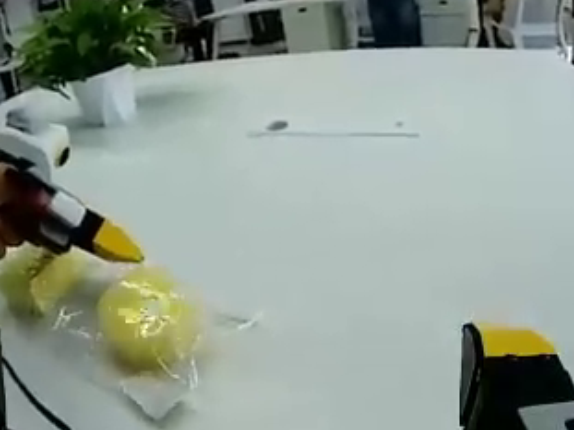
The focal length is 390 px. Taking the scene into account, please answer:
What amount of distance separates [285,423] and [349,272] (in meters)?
0.157

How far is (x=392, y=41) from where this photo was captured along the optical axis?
2.542m

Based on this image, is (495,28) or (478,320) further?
(495,28)

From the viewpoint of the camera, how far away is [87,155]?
69.1 centimetres

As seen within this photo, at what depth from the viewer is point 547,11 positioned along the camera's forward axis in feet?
6.089

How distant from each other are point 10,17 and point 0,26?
26.3 cm

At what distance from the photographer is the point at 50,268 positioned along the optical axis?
34.7 cm

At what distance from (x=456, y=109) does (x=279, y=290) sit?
0.472 m

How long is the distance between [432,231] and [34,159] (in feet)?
1.296

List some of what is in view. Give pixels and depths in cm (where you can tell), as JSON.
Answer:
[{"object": "white table", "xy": [416, 226], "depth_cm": 39.5}, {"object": "black cable", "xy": [61, 425]}, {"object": "potted plant", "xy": [91, 37], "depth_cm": 68.1}]

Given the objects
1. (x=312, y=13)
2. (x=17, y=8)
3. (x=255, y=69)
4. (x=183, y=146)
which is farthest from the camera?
(x=17, y=8)

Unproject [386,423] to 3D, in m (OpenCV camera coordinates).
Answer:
(0.071, 0.142, 0.231)

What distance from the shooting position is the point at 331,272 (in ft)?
1.184

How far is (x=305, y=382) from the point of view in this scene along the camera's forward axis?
0.268 meters

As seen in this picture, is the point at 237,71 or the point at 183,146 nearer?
the point at 183,146

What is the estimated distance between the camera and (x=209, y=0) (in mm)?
5168

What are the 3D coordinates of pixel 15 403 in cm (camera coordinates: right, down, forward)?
(-22.4, 17.7, 24.9)

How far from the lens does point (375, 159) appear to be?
521 mm
